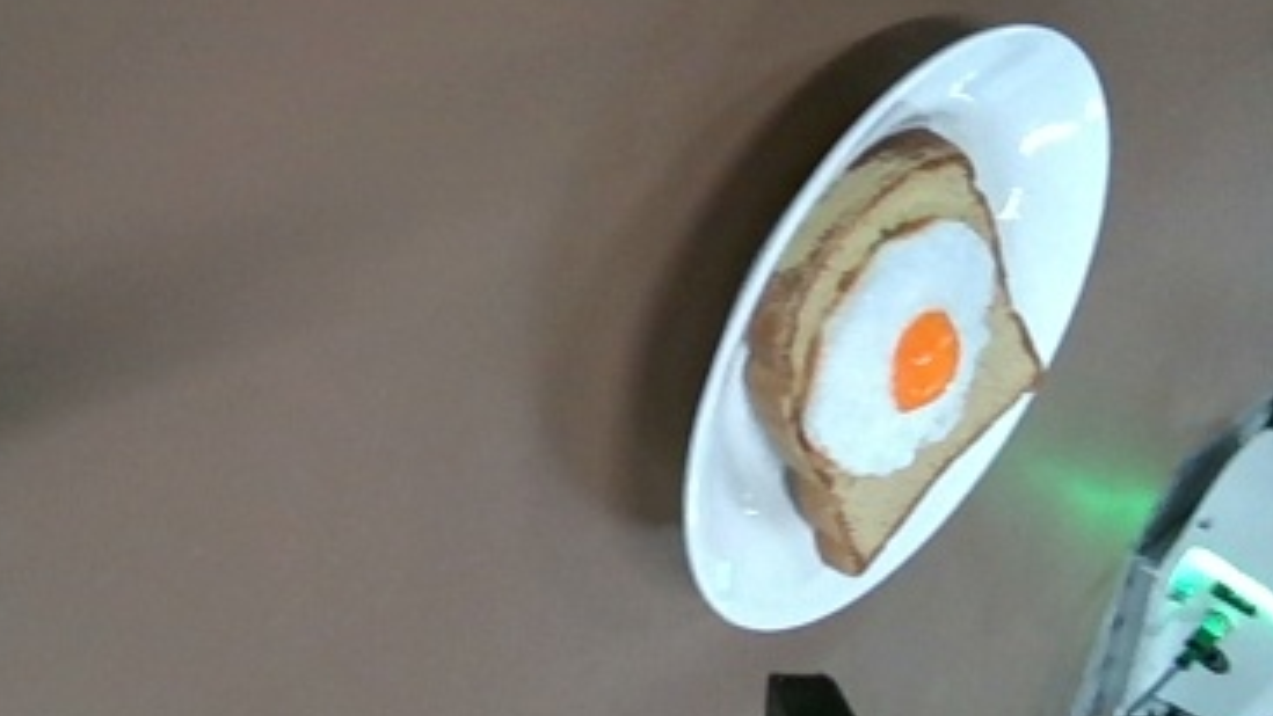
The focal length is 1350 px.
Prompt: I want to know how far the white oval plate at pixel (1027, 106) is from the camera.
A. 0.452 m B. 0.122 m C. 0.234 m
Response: A. 0.452 m

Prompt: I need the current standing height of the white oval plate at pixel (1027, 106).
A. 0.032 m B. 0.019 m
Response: A. 0.032 m

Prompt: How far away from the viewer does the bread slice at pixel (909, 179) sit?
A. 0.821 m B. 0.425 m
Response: B. 0.425 m

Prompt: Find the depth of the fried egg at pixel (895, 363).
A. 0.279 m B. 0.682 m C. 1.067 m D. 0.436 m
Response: D. 0.436 m

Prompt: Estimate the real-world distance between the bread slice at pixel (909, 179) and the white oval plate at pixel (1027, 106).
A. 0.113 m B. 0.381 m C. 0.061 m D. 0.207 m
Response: C. 0.061 m

